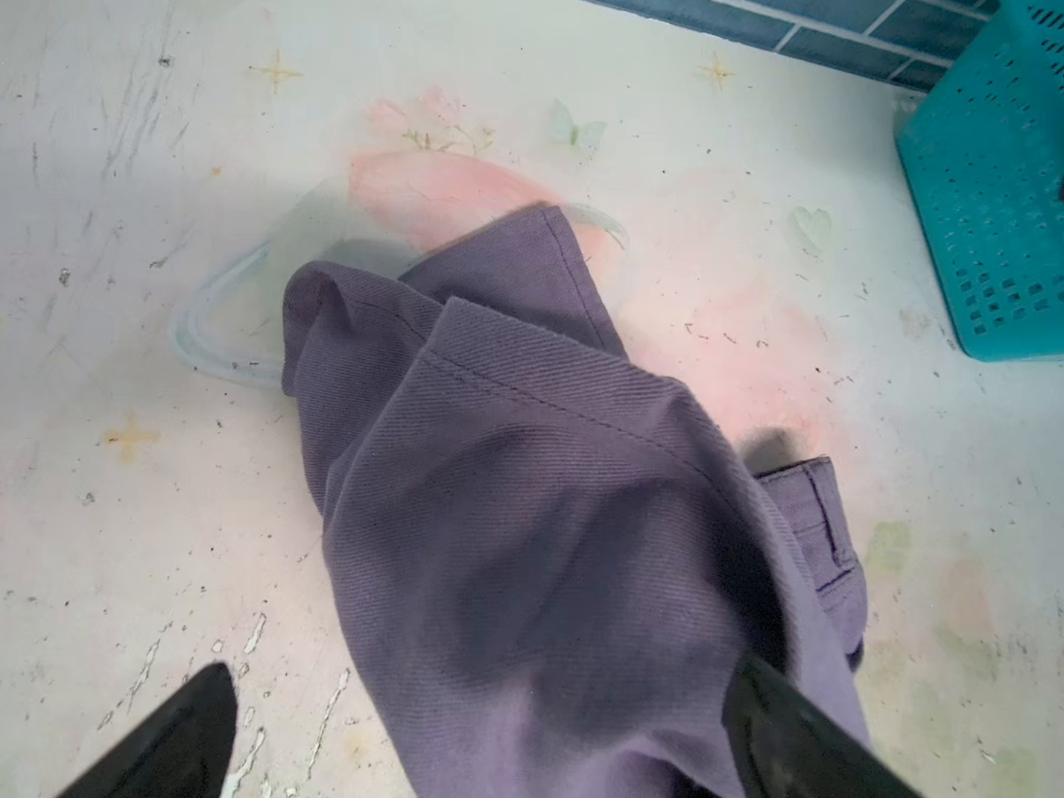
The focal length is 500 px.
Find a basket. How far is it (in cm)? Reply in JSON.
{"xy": [1030, 103], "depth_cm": 32.0}
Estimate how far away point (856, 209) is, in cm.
39.1
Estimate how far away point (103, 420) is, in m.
0.232
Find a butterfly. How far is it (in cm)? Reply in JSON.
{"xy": [574, 135], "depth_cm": 34.0}
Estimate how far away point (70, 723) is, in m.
0.203
